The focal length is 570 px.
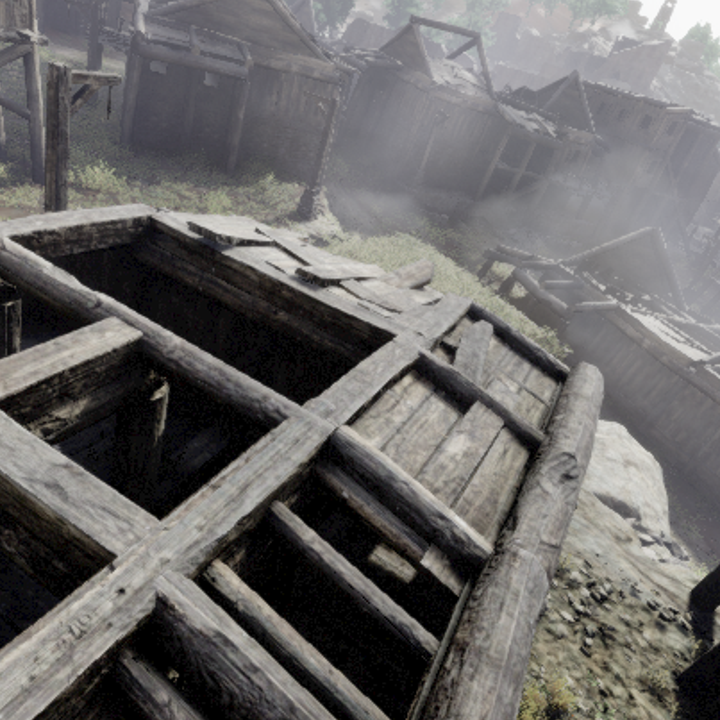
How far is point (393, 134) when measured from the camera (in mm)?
38295

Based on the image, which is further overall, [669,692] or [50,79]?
[50,79]

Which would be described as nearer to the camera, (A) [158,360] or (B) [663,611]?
(A) [158,360]

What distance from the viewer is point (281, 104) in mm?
27604

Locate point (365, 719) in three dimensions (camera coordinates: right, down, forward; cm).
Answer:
(2, 228, 363)

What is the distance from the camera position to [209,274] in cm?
818

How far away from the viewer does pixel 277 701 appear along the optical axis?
10.6ft

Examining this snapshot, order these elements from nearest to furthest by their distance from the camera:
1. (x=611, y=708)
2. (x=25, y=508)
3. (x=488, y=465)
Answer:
(x=25, y=508) → (x=488, y=465) → (x=611, y=708)

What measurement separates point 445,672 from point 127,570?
219 centimetres

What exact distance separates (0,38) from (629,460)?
78.0 ft

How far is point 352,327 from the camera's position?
7.47 meters

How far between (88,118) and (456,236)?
21532 mm

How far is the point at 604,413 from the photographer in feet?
82.8

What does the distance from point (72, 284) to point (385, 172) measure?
34842 mm

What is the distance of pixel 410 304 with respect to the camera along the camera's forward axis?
874 cm

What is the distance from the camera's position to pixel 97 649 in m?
2.99

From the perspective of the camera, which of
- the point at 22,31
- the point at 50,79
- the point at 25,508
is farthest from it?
the point at 22,31

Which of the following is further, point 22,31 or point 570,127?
point 570,127

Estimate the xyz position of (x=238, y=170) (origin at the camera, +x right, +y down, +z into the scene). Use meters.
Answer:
(-5.88, -9.03, 26.89)

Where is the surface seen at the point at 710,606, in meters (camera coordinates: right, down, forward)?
(6.10, 4.33, 10.52)

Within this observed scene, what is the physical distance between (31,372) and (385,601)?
11.3ft

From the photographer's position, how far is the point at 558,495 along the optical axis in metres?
5.63

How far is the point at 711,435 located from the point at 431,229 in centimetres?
1911
